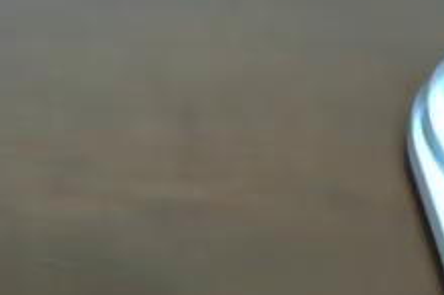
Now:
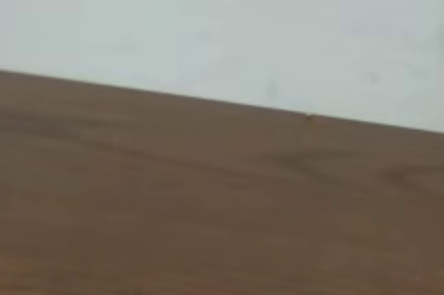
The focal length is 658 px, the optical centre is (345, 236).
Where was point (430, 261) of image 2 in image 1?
[214, 51]
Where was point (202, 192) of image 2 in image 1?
out of view
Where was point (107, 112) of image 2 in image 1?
out of view
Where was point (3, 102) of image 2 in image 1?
out of view
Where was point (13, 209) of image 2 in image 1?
out of view
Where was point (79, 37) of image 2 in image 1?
out of view
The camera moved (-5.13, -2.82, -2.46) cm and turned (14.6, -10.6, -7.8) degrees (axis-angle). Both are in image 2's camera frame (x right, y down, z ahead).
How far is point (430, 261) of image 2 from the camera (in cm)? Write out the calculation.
In image 1: (214, 51)
Lens distortion: small
Without the rotation = (214, 51) rotated by (-14.6, 10.6, 7.8) degrees = (354, 218)
Shift in x = 354 - 430 = -76 px
Pixels from centre = 354 - 345 = 9 px
Depth = (focal length × move right - pixels from centre × move ahead) / shift = (658 × (-5.13) - 9 × (-2.46)) / (-76) = (-3375.54 - (-22.14)) / (-76) = -3353.4 / (-76) = 44.1 cm
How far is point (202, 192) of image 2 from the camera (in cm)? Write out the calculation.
In image 1: out of view, so can't triangulate
Depth ≈ 46.6 cm
